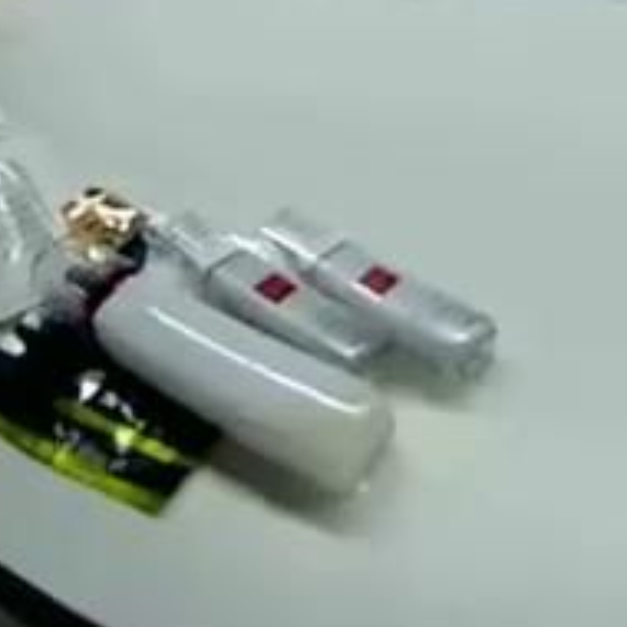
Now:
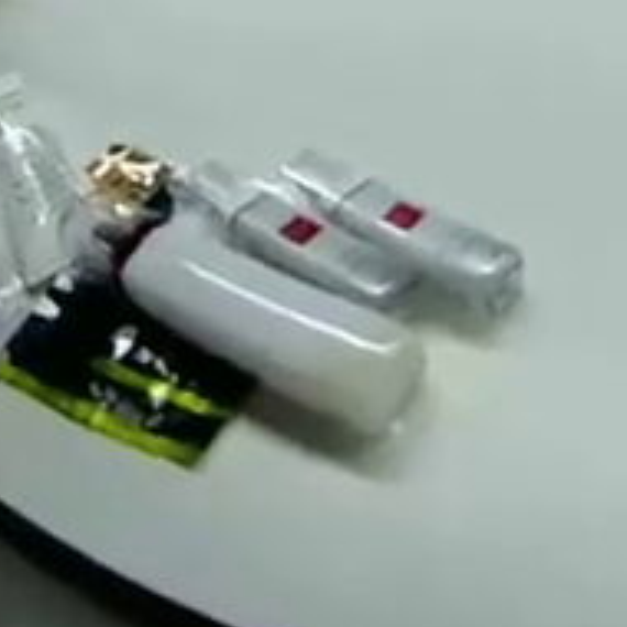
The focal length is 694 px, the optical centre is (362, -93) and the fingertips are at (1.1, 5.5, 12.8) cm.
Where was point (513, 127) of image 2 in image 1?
[491, 197]
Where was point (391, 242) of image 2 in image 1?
[365, 306]
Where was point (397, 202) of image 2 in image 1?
[373, 266]
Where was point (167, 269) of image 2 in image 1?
[138, 316]
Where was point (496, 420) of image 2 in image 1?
[467, 486]
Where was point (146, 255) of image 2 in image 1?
[119, 302]
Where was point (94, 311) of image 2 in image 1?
[61, 352]
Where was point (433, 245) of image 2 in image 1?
[407, 311]
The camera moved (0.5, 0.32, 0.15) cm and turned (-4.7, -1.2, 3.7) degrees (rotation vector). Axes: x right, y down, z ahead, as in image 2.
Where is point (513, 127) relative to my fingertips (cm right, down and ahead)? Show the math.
Match in image 1: (491, 197)
Lens distortion: too large to triangulate
Depth by eye ≈ 34.8 cm
Right of the camera ≈ 8.0 cm
Down from the camera ≈ 11.6 cm
Offset = (right, down, depth) − fingertips = (8.0, 11.6, 34.8) − (1.1, 5.5, 12.8) = (6.9, 6.1, 22.0) cm
Between the fingers? no
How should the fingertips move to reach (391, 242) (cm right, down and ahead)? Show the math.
Match in image 1: (365, 306)
Lens distortion: too large to triangulate
Depth by eye ≈ 25.2 cm
Right of the camera ≈ 1.1 cm
Down from the camera ≈ 13.3 cm
Offset = (right, down, depth) − fingertips = (1.1, 13.3, 25.2) − (1.1, 5.5, 12.8) = (0.0, 7.8, 12.4) cm
Between the fingers? no
